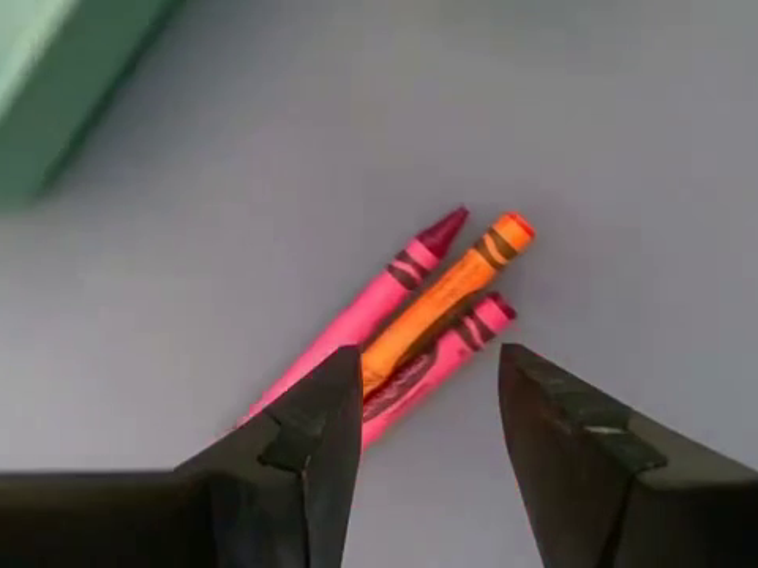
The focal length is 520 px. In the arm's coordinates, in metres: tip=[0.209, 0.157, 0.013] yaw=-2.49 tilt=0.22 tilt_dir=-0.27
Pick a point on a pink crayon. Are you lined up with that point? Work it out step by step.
Pink crayon: at (422, 376)
Where the gripper would land: (438, 350)
Error right in the picture ≈ -0.003 m
Error up in the picture ≈ -0.006 m
Picture right, in the arm's axes = (cos(yaw), sin(yaw)) = (cos(-2.49), sin(-2.49)) = (-0.795, -0.606)
Picture up, in the arm's axes = (-sin(yaw), cos(yaw)) = (0.606, -0.795)
Move = error right × picture right + error up × picture up = -0.003 × (-0.795, -0.606) + (-0.006) × (0.606, -0.795) = (-0.001, 0.007) m
New position = tip + move = (0.209, 0.157) + (-0.001, 0.007) = (0.208, 0.164) m
Distance to move = √((-0.001)² + 0.007²) = 0.007 m
Lined up (within 0.02 m)? 0.007 < 0.02, so yes
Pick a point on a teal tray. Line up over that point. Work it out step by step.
Teal tray: at (18, 108)
Where the gripper would land: (438, 350)
Error right in the picture ≈ -0.077 m
Error up in the picture ≈ 0.052 m
Picture right, in the arm's axes = (cos(yaw), sin(yaw)) = (cos(-2.49), sin(-2.49)) = (-0.795, -0.606)
Picture up, in the arm's axes = (-sin(yaw), cos(yaw)) = (0.606, -0.795)
Move = error right × picture right + error up × picture up = -0.077 × (-0.795, -0.606) + 0.052 × (0.606, -0.795) = (0.093, 0.005) m
New position = tip + move = (0.209, 0.157) + (0.093, 0.005) = (0.302, 0.162) m
Distance to move = √(0.093² + 0.005²) = 0.093 m
Lined up already (within 0.02 m)? 0.093 ≥ 0.02, so no
